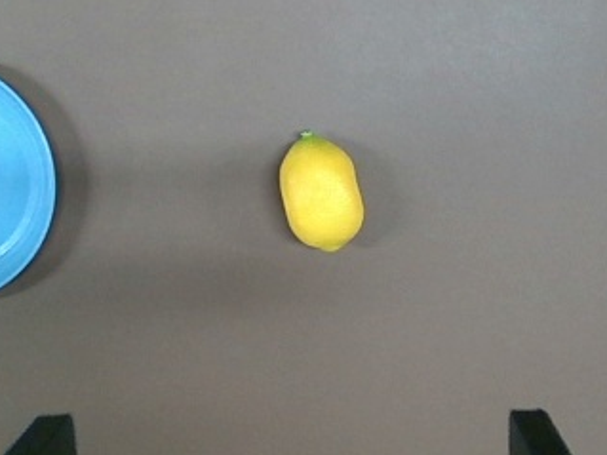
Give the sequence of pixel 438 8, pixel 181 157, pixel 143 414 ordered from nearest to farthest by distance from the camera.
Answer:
1. pixel 438 8
2. pixel 181 157
3. pixel 143 414

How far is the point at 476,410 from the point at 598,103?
273 millimetres

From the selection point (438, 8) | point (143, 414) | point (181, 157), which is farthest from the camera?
point (143, 414)

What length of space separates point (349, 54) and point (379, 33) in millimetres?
29

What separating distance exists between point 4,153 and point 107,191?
3.40 inches

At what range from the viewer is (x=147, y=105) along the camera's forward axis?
0.59m

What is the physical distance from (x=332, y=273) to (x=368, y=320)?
5.0 centimetres

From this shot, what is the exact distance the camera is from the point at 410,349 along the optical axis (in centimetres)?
62.2

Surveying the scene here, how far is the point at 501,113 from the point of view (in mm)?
577

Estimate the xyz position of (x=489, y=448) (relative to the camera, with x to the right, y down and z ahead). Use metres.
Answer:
(0.159, 0.186, 0.635)

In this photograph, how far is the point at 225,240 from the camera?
0.61 metres

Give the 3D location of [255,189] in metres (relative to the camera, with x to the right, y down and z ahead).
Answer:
(-0.038, -0.032, 0.602)

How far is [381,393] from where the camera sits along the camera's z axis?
0.63 meters

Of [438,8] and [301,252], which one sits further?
[301,252]

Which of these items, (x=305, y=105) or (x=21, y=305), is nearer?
(x=305, y=105)

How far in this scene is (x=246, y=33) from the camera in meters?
0.58

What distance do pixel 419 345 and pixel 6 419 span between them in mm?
355

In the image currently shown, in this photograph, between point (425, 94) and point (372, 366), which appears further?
point (372, 366)

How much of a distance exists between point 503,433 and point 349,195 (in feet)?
0.83

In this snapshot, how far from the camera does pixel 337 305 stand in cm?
61.8

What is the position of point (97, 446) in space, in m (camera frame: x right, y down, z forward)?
(-0.173, 0.184, 0.655)

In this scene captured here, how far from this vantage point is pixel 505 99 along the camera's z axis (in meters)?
0.57

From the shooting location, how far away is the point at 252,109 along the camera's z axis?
589mm
